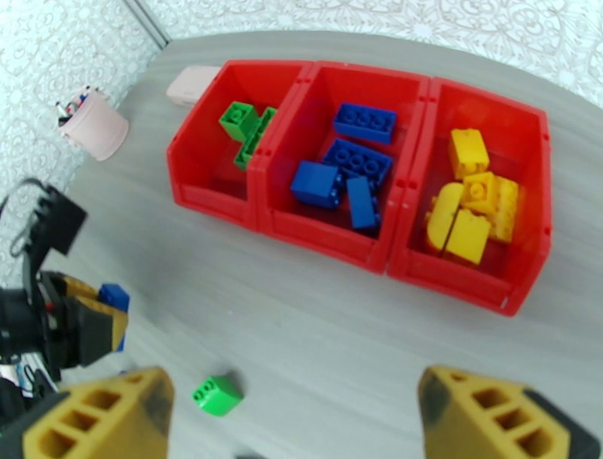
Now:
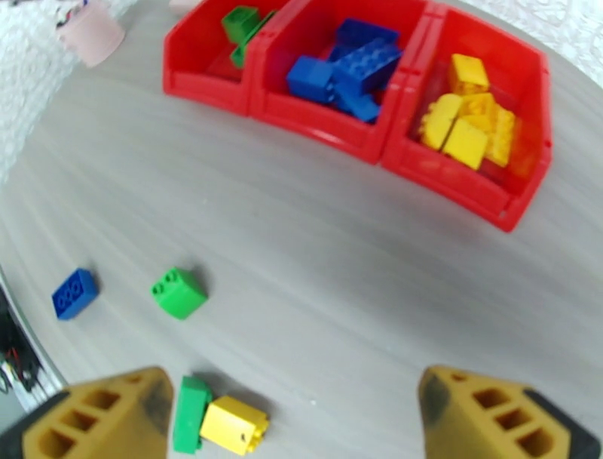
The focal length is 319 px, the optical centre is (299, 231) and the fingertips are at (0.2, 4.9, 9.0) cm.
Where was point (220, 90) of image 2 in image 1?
[229, 206]
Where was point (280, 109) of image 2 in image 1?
[287, 227]
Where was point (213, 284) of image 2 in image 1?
[247, 386]
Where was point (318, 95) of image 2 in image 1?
[323, 201]
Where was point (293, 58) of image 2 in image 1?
[295, 165]
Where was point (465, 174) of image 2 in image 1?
[466, 274]
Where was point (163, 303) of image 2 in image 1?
[204, 407]
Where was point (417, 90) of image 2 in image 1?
[414, 202]
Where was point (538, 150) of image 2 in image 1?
[537, 238]
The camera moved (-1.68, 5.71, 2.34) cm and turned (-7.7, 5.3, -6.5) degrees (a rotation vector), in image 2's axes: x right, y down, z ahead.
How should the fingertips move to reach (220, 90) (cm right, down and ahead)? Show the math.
Same point in image 1: (229, 206)
Lens distortion: too large to triangulate
Depth by eye ≈ 26.6 cm
Right of the camera ≈ -7.3 cm
Down from the camera ≈ -13.0 cm
From the fingertips = (right, down, depth) - fingertips = (-7.3, -13.0, 26.6) - (0.2, 4.9, 9.0) = (-7.5, -17.9, 17.6) cm
Would closing now pinch that exact spot? no
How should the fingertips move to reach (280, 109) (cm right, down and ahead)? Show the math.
Same point in image 1: (287, 227)
Lens distortion: too large to triangulate
Depth by eye ≈ 24.8 cm
Right of the camera ≈ -1.6 cm
Down from the camera ≈ -10.0 cm
From the fingertips = (right, down, depth) - fingertips = (-1.6, -10.0, 24.8) - (0.2, 4.9, 9.0) = (-1.8, -14.9, 15.8) cm
Would closing now pinch that exact spot? no
